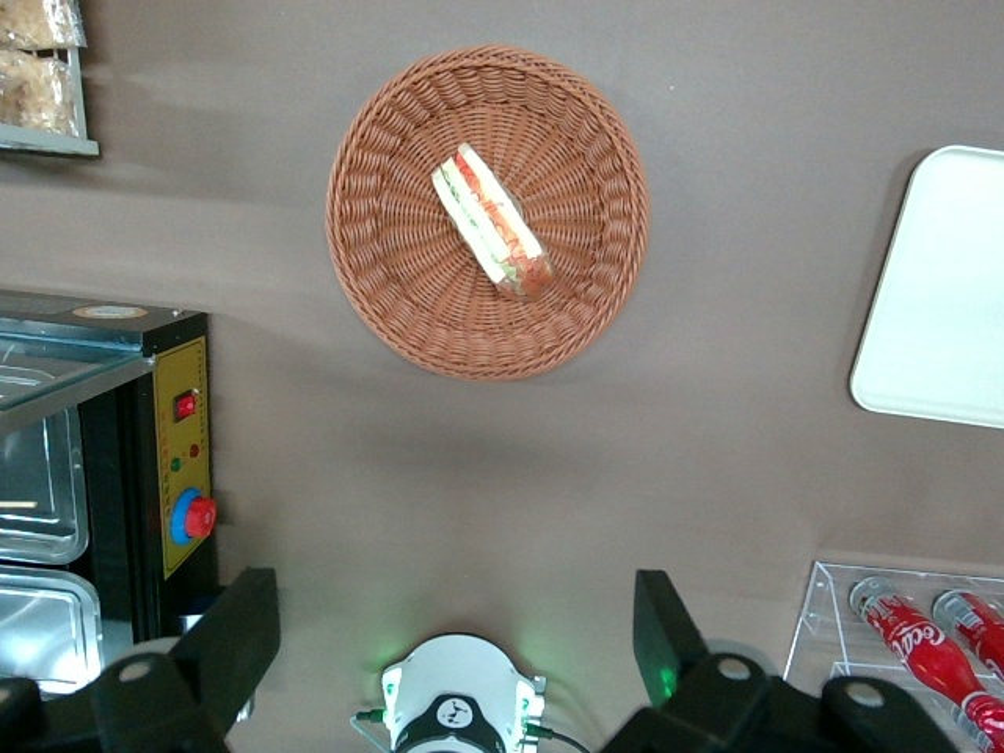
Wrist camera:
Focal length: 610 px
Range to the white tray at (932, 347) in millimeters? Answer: Looks like 623 millimetres.
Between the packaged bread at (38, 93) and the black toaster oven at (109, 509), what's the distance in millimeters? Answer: Best guess: 373 millimetres.
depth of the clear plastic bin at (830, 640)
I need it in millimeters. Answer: 726 millimetres from the camera.
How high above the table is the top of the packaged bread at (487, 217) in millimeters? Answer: Its top is 127 millimetres up.
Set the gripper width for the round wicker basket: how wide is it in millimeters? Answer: Approximately 290 millimetres.
